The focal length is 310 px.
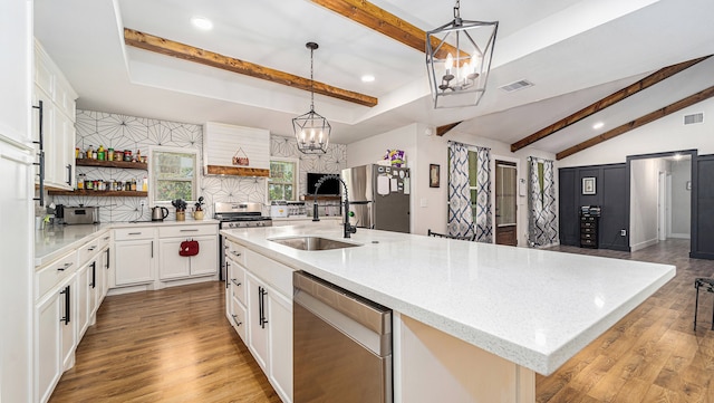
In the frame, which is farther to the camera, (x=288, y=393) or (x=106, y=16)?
(x=106, y=16)

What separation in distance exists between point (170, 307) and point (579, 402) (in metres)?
3.68

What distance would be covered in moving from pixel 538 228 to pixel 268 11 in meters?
7.24

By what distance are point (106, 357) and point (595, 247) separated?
359 inches

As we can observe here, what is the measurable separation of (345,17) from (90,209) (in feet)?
12.4

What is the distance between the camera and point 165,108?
406 cm

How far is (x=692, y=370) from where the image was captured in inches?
83.9

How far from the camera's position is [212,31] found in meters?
2.78

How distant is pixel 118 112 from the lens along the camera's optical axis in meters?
4.20

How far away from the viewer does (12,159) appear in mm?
1176

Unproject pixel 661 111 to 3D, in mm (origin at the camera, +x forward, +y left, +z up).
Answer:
(6398, -6242, 1856)

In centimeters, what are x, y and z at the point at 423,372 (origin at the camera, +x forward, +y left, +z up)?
(93, -20, -51)

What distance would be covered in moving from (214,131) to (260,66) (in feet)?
5.61

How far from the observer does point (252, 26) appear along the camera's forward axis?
2701 millimetres

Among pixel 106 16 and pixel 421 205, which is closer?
pixel 106 16

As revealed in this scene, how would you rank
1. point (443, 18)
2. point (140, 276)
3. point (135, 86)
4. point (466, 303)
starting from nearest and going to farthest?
point (466, 303)
point (443, 18)
point (135, 86)
point (140, 276)

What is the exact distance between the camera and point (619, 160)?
7141 millimetres

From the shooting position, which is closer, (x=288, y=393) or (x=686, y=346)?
(x=288, y=393)

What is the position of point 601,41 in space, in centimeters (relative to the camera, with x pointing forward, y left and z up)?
(250, -197, 128)

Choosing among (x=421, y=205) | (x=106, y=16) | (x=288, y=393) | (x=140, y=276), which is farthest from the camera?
(x=421, y=205)

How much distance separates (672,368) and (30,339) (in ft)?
12.3

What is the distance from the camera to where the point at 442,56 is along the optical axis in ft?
9.98

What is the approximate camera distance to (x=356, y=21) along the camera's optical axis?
2.38 meters
